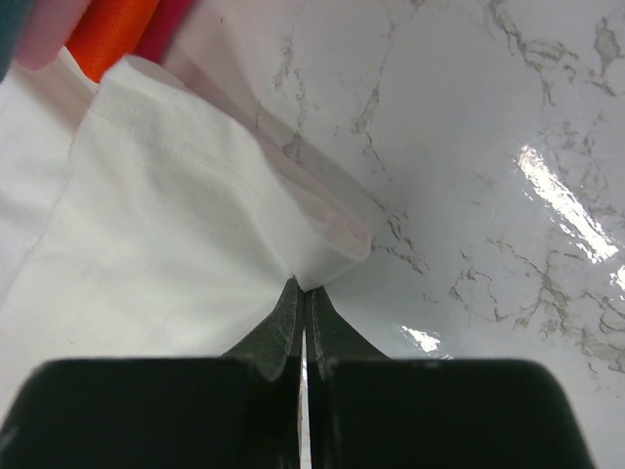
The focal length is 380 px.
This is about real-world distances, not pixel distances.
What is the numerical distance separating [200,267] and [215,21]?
9.7cm

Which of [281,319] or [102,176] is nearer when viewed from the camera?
[281,319]

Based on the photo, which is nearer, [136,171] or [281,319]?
[281,319]

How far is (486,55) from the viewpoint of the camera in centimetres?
11.1

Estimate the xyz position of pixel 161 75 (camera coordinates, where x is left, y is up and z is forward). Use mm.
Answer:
(57, 62, 146)

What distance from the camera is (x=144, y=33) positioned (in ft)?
0.407

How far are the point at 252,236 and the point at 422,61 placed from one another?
0.283 ft

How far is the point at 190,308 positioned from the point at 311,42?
125mm

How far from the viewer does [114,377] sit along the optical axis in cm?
3.3

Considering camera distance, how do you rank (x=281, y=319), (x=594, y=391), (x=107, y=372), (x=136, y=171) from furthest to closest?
(x=136, y=171) → (x=594, y=391) → (x=281, y=319) → (x=107, y=372)

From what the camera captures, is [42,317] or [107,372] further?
[42,317]

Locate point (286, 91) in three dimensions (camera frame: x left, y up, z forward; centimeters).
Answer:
(0.8, 5.1, 13.5)

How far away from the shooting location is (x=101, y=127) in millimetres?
159

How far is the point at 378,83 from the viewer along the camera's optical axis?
0.123m

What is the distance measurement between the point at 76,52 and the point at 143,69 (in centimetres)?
3.1

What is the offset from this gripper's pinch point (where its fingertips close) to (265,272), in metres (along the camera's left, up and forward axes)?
(0.016, 0.006, 0.005)

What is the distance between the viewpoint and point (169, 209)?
15.9 cm

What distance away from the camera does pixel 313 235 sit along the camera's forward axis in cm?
13.1

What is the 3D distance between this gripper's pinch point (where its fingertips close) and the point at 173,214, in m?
0.064

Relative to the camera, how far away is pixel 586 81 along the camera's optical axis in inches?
4.11

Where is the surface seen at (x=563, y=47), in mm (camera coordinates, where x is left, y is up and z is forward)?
(-70, 52, 104)

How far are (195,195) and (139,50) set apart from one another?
0.181 ft

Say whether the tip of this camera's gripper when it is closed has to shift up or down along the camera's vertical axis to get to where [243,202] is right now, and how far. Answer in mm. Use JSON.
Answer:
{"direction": "up", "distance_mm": 33}

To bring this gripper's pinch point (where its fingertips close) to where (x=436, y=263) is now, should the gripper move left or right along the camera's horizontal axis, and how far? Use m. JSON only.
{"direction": "right", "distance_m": 0.046}

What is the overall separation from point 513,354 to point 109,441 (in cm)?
13.7

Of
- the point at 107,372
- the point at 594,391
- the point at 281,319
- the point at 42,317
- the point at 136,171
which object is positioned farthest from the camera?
the point at 42,317

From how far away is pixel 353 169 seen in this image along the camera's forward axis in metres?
0.134
